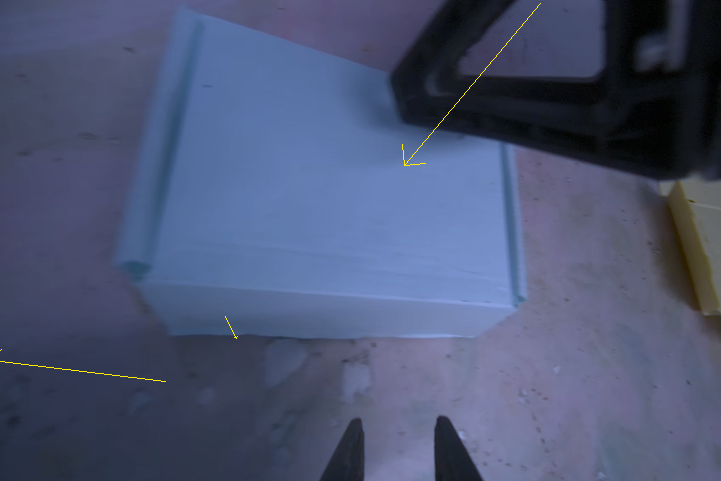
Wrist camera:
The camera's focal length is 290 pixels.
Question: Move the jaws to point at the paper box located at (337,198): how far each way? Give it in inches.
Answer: left by 0.9, up by 2.3

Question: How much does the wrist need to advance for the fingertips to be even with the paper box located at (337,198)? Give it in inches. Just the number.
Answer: 2.1

